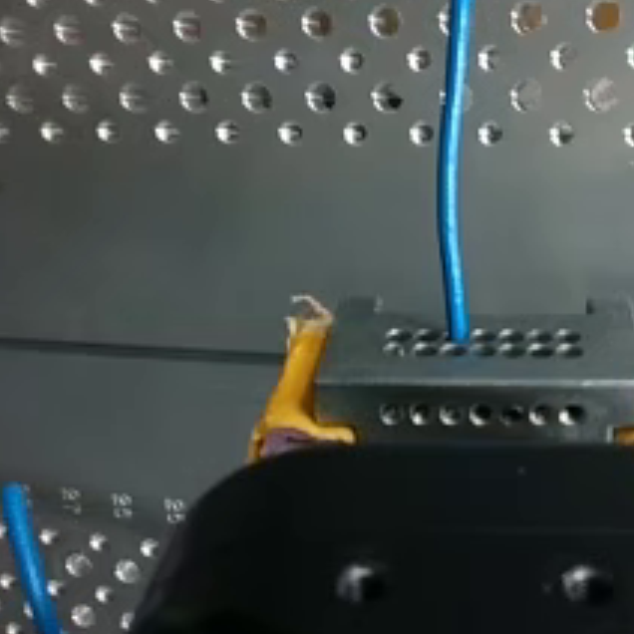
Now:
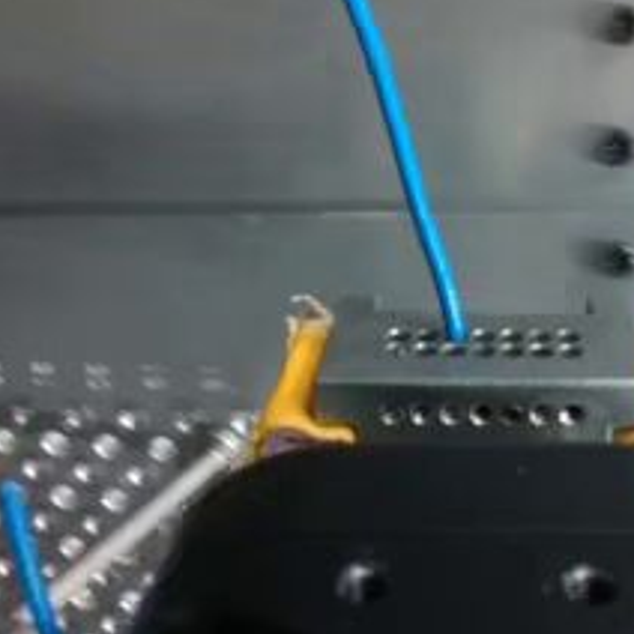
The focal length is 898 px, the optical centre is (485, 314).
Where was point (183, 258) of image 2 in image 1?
hidden
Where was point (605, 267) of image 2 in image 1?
out of view
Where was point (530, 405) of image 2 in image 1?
moved
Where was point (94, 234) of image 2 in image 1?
hidden
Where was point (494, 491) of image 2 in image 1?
on the gripper
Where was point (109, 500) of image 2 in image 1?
out of view
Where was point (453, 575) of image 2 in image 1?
on the gripper
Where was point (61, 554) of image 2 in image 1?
out of view
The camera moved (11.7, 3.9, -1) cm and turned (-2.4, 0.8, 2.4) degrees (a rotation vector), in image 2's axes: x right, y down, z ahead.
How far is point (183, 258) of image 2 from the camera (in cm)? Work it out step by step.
In image 1: hidden, so can't triangulate
Depth by eye ≈ 27.4 cm
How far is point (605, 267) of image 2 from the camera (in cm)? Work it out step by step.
In image 1: out of view, so can't triangulate
Depth by eye ≈ 24.6 cm
